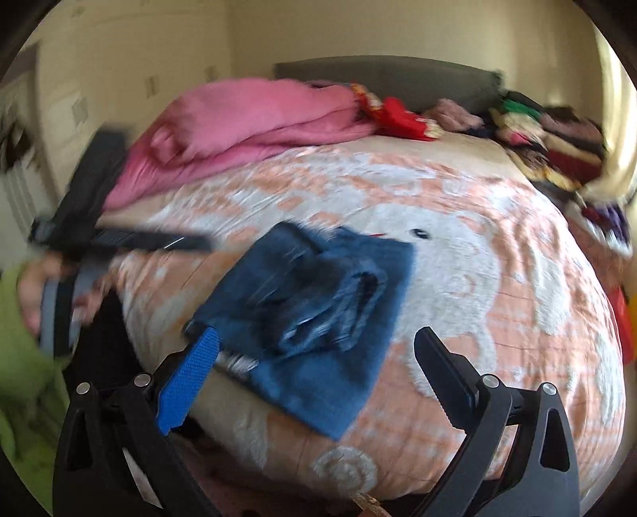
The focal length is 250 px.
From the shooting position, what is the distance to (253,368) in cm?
19.4

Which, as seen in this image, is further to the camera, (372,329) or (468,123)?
(468,123)

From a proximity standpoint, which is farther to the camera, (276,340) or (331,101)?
(331,101)

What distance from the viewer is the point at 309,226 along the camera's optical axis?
1.262ft

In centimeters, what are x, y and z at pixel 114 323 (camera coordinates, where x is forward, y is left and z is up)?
(28.5, 32.5, -10.0)

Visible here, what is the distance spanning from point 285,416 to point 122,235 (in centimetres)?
19.7

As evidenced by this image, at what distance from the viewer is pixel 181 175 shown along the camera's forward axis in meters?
0.632

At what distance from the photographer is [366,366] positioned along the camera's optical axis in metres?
0.199

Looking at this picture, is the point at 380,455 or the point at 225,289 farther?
the point at 225,289

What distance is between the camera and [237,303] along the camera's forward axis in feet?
0.724

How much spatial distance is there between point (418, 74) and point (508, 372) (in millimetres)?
2182

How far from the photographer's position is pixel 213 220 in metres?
0.432

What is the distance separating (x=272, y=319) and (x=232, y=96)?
2.128 ft

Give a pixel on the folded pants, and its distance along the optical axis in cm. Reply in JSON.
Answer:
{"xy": [319, 285], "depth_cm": 21.0}

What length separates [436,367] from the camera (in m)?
0.085

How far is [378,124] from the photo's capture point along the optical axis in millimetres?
1024

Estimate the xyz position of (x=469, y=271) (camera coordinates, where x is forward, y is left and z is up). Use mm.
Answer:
(276, -202, -13)

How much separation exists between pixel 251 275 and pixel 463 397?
0.718ft
